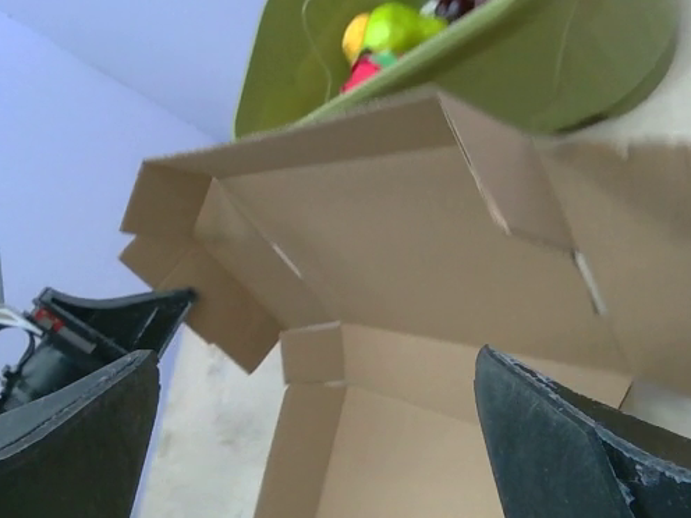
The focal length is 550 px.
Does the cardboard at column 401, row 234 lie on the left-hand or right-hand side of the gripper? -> right
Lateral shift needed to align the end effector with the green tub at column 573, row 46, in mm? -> 164 right
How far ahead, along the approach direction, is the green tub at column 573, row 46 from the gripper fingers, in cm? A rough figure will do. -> 26
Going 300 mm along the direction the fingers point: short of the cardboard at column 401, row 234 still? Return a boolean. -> False
